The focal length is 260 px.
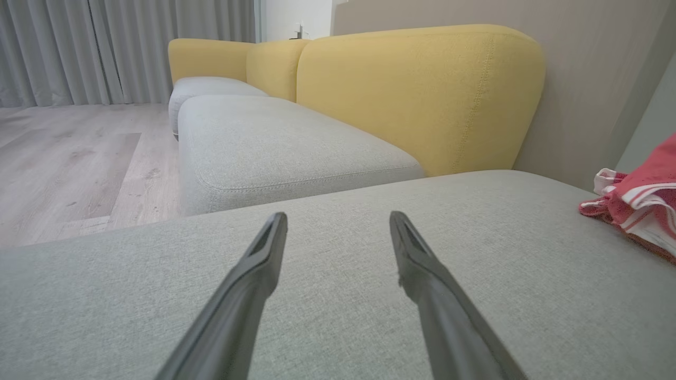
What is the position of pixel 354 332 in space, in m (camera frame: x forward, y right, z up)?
(0.164, 0.011, -0.084)

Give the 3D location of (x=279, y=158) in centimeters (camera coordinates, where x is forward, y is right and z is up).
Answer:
(53.2, -12.1, 9.0)

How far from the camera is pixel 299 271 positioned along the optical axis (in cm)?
21.0

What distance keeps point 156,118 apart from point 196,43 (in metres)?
0.77

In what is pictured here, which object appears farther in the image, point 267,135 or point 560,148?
point 560,148

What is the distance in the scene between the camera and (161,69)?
9.073 feet

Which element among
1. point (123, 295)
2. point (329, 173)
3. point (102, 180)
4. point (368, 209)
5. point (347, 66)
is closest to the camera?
point (123, 295)

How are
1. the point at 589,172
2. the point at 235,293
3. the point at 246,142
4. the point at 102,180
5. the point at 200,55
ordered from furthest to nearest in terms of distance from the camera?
the point at 200,55
the point at 102,180
the point at 589,172
the point at 246,142
the point at 235,293

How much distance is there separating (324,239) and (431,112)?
582 mm

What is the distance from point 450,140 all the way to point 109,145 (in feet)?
6.19

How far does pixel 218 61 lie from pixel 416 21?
1988 mm

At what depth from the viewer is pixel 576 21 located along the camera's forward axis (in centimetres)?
62.4

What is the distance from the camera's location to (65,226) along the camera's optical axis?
81.8 centimetres

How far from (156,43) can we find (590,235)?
3680mm

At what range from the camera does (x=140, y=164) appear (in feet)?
4.28

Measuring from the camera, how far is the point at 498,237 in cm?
27.7

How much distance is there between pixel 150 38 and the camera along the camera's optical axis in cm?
260.4

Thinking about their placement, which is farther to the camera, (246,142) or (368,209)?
(246,142)

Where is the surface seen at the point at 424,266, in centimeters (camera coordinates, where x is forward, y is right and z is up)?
(7.8, 2.6, -2.0)

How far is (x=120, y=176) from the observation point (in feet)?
3.85

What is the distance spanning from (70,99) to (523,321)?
3.83 metres

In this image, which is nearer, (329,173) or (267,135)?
(329,173)

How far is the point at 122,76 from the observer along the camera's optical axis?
2612mm
